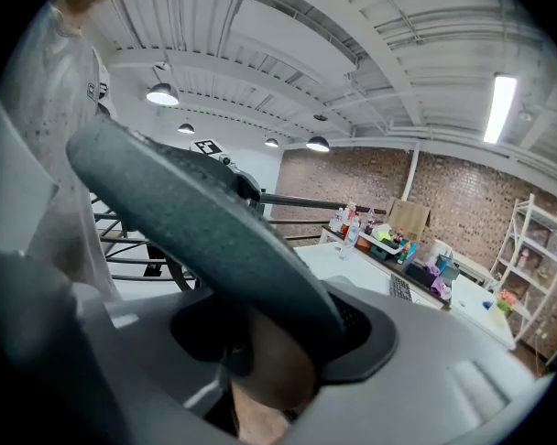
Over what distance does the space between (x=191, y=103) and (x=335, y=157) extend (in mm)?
4395

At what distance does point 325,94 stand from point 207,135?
177.83 inches

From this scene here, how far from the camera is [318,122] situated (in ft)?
11.237

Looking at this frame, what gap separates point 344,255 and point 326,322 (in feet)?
2.601

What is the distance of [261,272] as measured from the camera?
0.064m

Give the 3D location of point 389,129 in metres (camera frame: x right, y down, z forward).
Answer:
(2.247, -1.870, 1.964)

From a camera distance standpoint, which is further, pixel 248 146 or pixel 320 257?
pixel 248 146

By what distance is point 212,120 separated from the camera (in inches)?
169.13

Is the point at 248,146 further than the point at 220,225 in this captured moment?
Yes

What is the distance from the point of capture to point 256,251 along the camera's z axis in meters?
0.063

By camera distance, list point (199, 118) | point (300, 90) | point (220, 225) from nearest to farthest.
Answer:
point (220, 225), point (300, 90), point (199, 118)

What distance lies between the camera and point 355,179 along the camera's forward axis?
3196 millimetres

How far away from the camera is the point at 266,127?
5.088m

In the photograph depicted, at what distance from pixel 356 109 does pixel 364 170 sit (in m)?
1.473

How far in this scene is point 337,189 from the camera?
3.714 m

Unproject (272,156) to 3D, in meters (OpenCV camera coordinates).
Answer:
(-0.292, -3.032, 5.918)

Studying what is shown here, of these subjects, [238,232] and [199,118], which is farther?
[199,118]

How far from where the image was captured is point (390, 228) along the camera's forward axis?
36.29 inches

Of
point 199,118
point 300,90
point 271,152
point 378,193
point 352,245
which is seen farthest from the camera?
point 271,152

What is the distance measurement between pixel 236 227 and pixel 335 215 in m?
1.282

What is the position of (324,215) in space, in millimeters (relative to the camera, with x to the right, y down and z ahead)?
(1426, -206, 4120)

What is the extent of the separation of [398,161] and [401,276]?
2863 mm

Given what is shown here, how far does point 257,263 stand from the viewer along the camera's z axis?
0.064 m
